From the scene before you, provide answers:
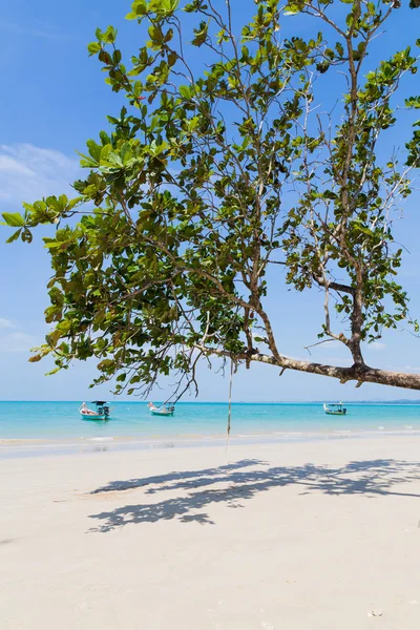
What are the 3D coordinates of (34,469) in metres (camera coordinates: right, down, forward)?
(-4.25, 3.75, 11.16)

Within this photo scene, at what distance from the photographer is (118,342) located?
20.0 feet

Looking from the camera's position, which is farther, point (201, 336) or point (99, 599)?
point (201, 336)

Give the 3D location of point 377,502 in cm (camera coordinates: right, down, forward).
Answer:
(236, 264, 649)

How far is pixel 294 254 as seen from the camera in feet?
27.2

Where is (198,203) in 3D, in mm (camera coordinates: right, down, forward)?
(-152, -1539, 6348)

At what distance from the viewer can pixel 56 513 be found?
6.38 m

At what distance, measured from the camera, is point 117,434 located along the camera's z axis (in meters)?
25.9

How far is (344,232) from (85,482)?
6.78 m

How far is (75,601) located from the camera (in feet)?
11.4

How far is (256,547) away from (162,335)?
310 centimetres

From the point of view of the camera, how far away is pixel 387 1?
5688 mm

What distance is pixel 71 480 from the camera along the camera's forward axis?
30.9ft

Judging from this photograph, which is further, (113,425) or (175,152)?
(113,425)

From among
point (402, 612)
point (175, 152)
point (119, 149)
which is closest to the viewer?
point (402, 612)

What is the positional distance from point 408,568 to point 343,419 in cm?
4981

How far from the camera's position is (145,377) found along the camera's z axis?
681 cm

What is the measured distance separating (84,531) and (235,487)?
3219 mm

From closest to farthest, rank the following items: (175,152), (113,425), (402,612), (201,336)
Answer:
(402,612) → (175,152) → (201,336) → (113,425)

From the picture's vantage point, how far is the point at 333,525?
209 inches

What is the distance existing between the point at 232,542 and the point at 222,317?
13.4 feet

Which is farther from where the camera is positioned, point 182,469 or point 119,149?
point 182,469

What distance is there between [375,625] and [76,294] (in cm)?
384
